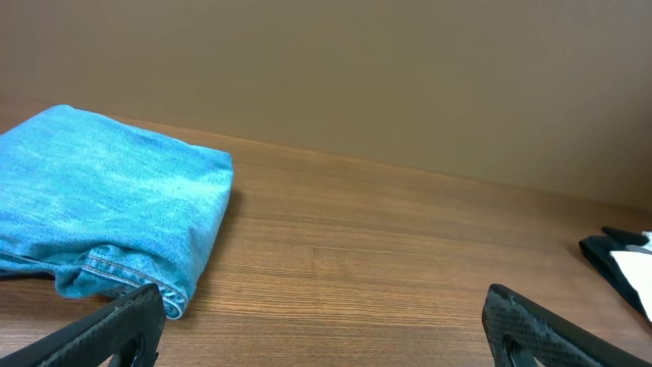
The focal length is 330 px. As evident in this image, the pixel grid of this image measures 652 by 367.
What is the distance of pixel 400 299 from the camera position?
0.35 m

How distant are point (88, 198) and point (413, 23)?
50.2cm

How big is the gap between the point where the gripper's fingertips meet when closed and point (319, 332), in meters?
0.22

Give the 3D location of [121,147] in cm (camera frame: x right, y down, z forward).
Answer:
(-22.8, -4.1, 36.5)

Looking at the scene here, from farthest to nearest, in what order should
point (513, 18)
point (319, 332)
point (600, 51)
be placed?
point (600, 51) > point (513, 18) > point (319, 332)

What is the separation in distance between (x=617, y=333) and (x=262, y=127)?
0.58 m

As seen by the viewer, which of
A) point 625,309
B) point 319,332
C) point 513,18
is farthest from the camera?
point 513,18

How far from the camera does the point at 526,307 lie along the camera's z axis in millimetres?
77

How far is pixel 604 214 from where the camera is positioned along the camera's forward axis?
725mm

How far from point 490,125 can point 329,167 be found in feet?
1.09

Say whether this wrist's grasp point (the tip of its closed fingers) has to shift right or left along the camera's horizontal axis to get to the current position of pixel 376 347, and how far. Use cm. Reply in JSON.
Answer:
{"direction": "right", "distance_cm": 4.5}

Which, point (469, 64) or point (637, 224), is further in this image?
point (637, 224)

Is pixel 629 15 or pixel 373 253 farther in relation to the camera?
pixel 629 15

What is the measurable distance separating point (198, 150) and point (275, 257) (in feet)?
0.53

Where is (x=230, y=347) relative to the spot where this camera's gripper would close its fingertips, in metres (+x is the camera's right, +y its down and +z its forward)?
(-0.075, 0.095, 0.164)

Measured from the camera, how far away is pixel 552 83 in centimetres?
60.8

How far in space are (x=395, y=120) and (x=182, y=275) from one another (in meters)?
0.47

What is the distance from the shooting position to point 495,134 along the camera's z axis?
0.65 metres

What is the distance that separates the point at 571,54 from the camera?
0.58m

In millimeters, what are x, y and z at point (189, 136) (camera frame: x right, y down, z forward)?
(-230, -81, 554)

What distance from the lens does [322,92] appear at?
0.57 m

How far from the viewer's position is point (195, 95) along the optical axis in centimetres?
55.0

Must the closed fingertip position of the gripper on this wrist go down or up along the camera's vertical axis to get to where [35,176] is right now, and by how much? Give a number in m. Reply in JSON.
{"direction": "up", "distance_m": 0.041}

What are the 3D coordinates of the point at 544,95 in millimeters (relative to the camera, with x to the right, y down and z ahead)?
(412, -168, 619)

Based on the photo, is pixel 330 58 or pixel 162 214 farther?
pixel 330 58

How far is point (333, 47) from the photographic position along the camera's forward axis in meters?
0.53

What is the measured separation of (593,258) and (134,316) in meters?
0.65
